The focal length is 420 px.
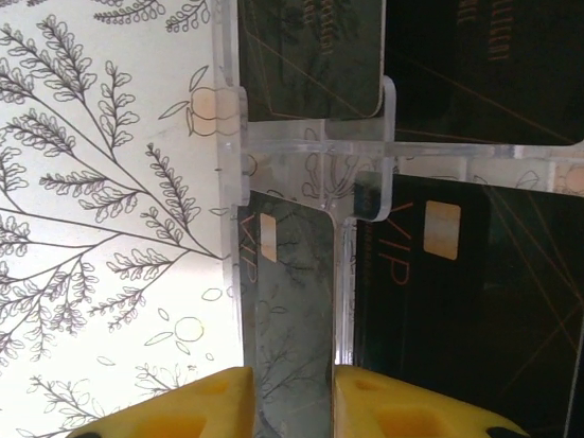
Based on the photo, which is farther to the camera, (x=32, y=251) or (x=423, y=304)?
(x=32, y=251)

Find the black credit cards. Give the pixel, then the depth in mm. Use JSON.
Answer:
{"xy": [476, 313], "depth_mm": 76}

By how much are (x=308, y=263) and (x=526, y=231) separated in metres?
0.040

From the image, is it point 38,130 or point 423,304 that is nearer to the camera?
point 423,304

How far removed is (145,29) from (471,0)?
0.272ft

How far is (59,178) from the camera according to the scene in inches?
4.54

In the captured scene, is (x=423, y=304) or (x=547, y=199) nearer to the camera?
(x=547, y=199)

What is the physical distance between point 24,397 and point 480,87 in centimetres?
15.0

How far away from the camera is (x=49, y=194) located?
0.116 meters

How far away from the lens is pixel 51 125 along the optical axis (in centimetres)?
11.2

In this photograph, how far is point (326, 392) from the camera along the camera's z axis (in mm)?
85

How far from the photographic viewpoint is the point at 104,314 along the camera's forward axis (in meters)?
0.125

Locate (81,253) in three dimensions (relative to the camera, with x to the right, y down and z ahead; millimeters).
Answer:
(-62, 10, 120)

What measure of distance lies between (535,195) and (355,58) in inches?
1.52

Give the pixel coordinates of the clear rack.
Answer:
(295,142)

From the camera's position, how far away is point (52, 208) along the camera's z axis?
117 millimetres

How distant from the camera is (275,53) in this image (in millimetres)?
94

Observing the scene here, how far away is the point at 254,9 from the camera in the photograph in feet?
0.325

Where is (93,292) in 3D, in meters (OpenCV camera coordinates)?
(-0.060, 0.022, 0.123)
